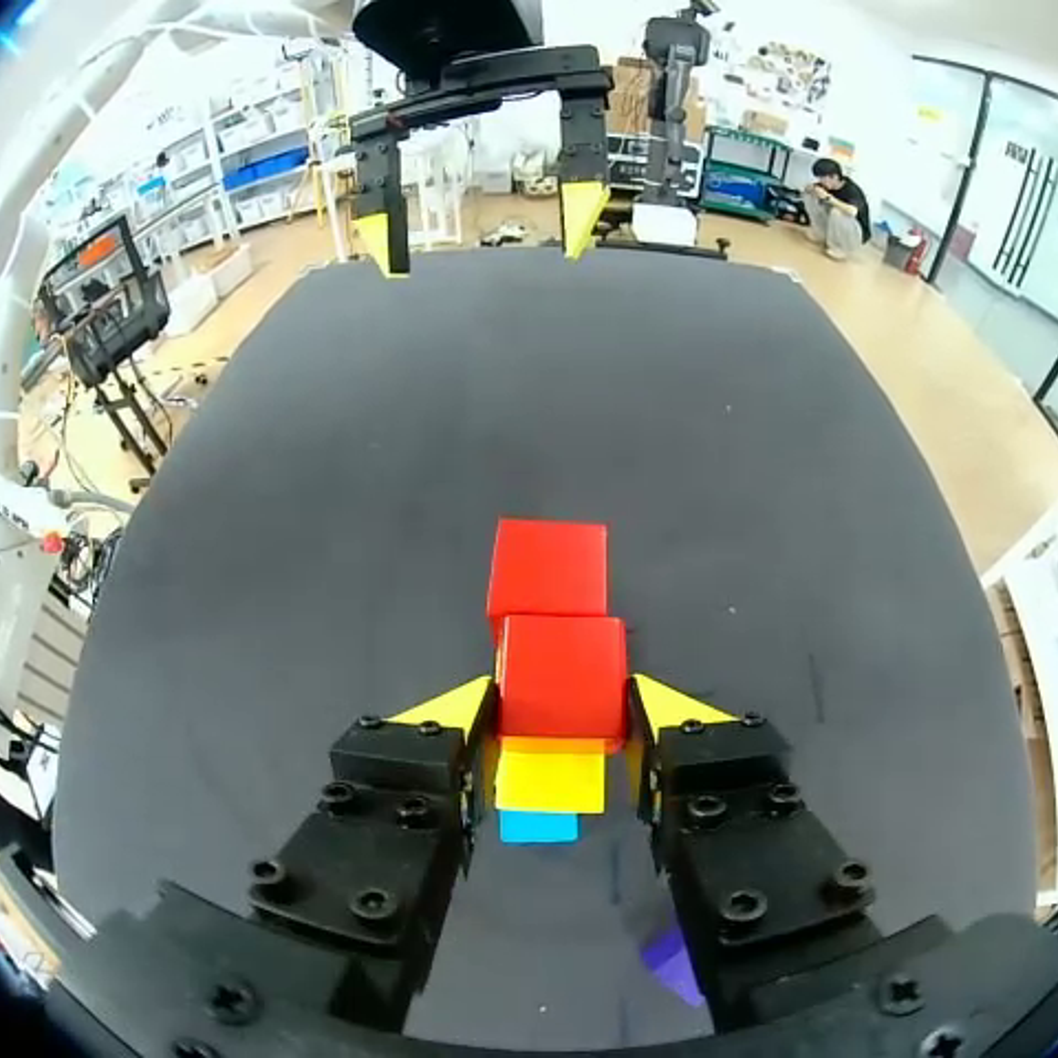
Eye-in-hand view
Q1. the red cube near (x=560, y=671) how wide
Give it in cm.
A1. 2.8 centimeters.

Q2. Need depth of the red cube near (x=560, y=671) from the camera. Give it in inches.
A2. 3.9 inches.

